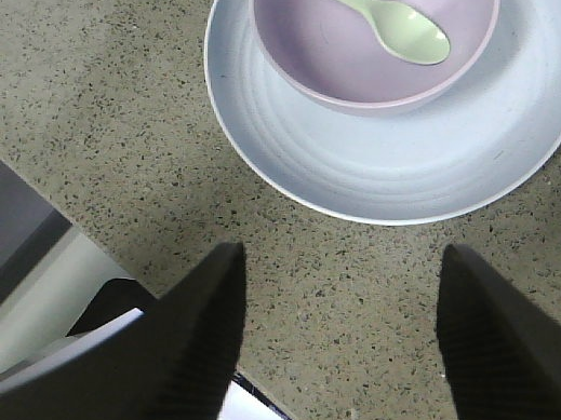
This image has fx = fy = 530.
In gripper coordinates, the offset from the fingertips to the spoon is 4 centimetres right, 2 centimetres up and 22 centimetres forward.
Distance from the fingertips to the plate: 20 centimetres.
